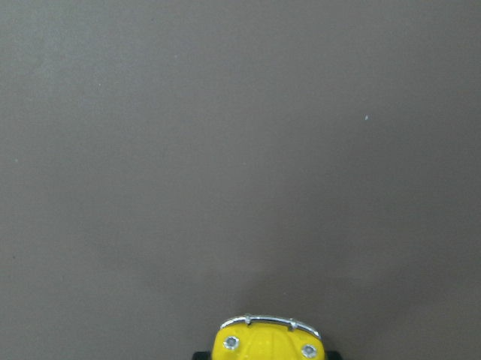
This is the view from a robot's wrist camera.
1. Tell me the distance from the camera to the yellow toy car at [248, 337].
14 centimeters
